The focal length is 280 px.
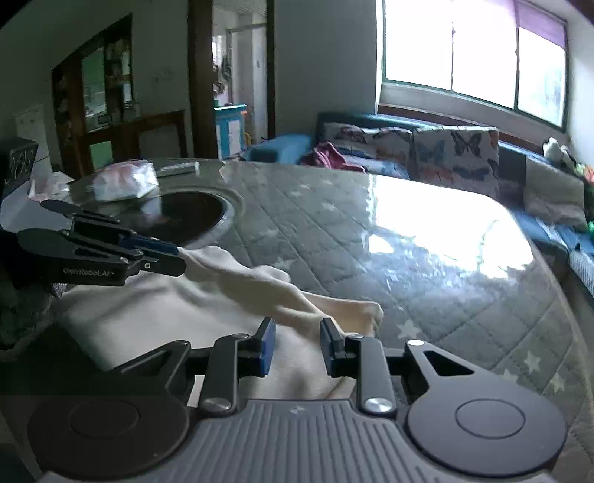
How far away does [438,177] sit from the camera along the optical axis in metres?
1.56

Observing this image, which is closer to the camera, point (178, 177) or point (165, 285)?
point (165, 285)

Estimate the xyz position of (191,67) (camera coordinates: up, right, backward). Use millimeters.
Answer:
(1748, -971, -1936)

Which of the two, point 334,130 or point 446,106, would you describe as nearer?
point 334,130

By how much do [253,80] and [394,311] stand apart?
4.60 metres

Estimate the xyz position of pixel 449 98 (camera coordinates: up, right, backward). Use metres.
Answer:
(1.477, 1.402, -1.937)

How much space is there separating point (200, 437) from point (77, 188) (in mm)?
860

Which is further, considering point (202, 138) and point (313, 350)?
point (202, 138)

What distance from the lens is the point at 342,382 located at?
5.87 inches

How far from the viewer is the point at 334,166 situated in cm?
152.1

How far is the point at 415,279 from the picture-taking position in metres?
0.27

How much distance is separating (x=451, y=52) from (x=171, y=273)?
2.96 metres

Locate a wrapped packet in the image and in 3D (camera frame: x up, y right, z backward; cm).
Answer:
(124,180), at (15.4, -34.2, -45.2)

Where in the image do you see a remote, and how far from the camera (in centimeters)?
(176,169), 60.7 centimeters

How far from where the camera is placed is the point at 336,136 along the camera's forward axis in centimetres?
172.4

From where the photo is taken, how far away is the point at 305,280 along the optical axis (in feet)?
0.89

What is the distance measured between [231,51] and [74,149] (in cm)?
283.6

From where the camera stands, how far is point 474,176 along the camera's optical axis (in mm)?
1469

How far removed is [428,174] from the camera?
159.0 cm
